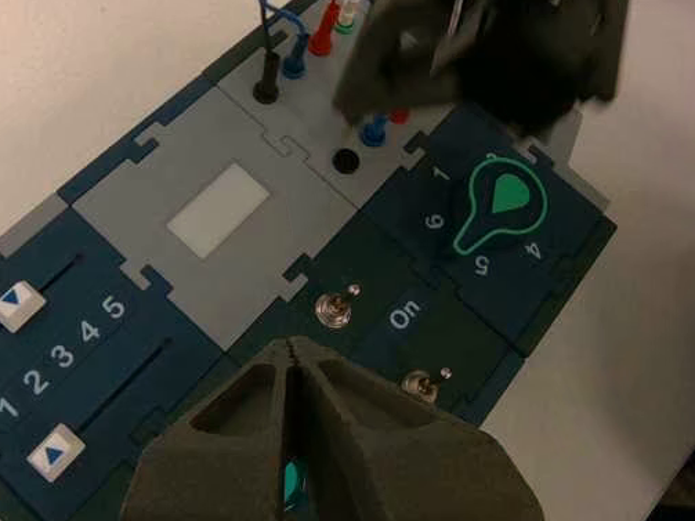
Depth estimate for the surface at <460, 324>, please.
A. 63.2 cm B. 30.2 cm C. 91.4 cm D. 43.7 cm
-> B
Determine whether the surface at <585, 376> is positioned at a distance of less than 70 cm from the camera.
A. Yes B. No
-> A
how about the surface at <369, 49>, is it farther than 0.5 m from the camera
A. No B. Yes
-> A
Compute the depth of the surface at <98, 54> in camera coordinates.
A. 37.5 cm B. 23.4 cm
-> A
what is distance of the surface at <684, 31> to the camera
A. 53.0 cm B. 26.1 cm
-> A
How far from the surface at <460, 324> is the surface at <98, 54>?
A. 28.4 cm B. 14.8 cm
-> A
